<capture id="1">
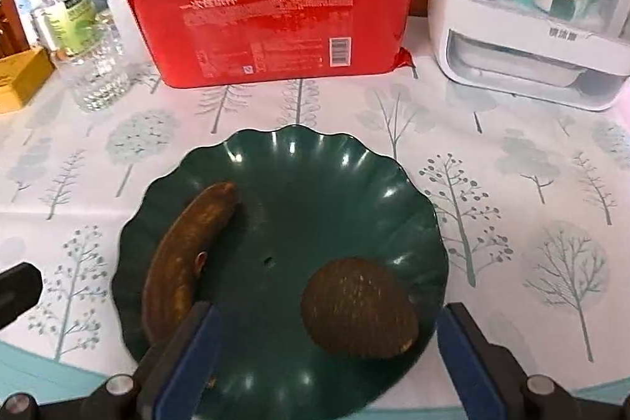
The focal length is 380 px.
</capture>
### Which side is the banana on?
left

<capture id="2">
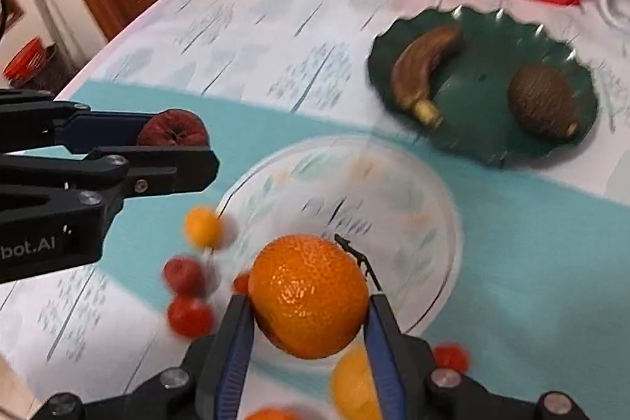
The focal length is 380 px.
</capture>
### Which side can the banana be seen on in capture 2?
right

